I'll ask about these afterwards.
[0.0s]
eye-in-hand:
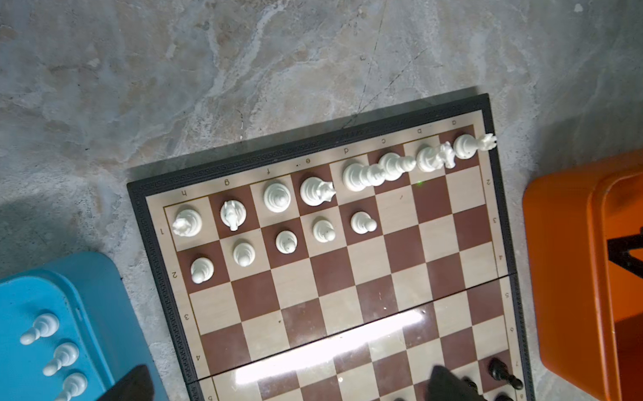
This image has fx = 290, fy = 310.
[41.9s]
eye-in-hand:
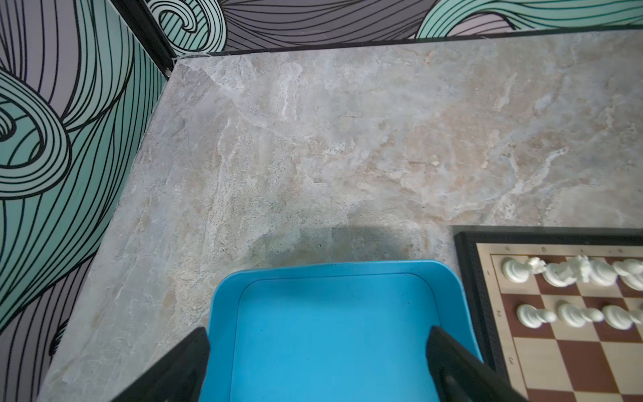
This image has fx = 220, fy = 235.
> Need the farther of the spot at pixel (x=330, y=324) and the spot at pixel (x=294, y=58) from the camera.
spot at pixel (x=294, y=58)
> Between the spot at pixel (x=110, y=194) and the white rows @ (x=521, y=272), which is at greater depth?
spot at pixel (x=110, y=194)
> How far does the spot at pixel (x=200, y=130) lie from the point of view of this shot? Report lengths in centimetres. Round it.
32
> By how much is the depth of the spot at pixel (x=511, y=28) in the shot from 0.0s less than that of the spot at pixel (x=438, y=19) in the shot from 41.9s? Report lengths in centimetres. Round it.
9
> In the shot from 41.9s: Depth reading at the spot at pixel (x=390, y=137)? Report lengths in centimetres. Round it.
29
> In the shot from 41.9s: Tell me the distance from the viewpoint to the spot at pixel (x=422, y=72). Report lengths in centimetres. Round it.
33
